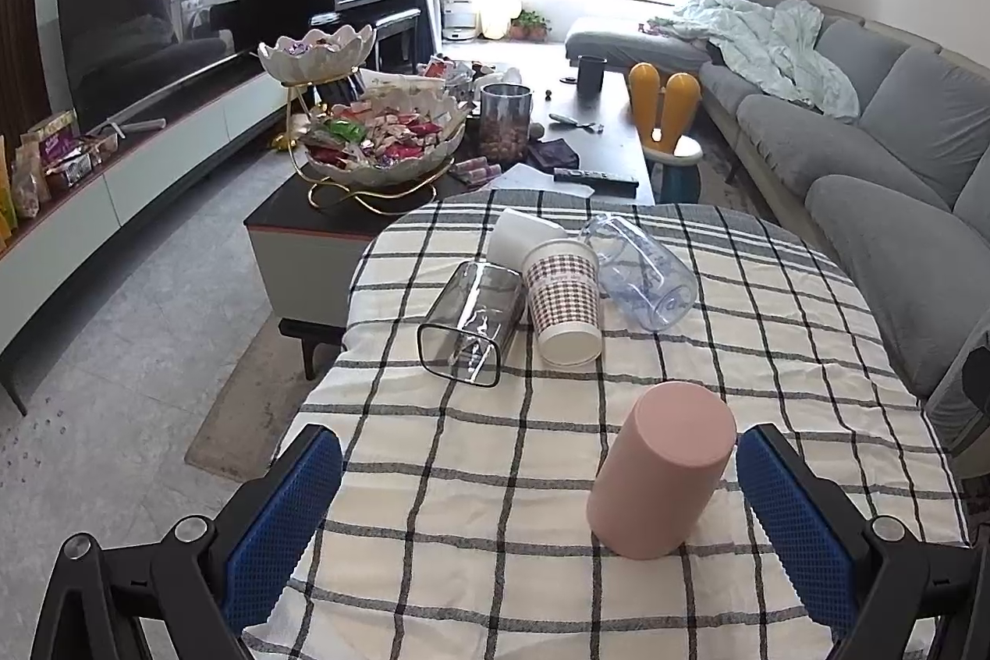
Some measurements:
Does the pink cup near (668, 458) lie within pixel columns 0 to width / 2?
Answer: No
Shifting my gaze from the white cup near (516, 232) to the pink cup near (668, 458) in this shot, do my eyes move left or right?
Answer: Right
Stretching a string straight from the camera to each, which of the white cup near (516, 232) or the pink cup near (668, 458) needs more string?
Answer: The white cup
